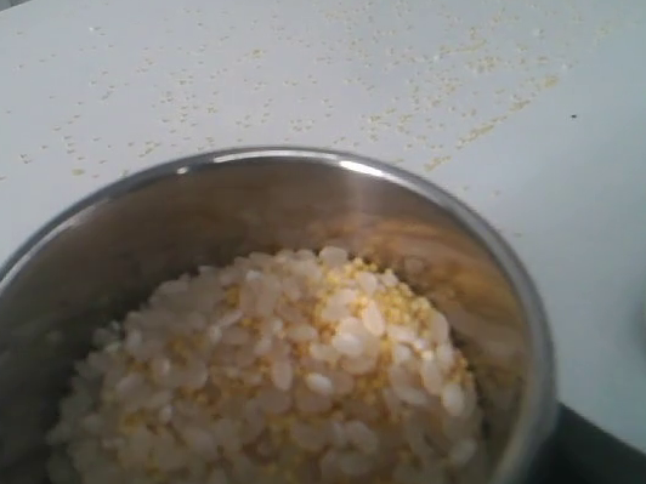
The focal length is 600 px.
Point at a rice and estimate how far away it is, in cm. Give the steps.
Position in the image: (283, 400)
Edges: (62, 402), (475, 396)
Size in the image = √((475 - 62)² + (402 - 396)²) = 413 px
True size ≈ 6.5 cm
Depth = focal length × true size / size in the image = 600 × 6.5 / 413 = 9.4 cm
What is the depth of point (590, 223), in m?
0.18
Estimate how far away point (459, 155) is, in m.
0.21
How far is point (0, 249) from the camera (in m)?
0.20
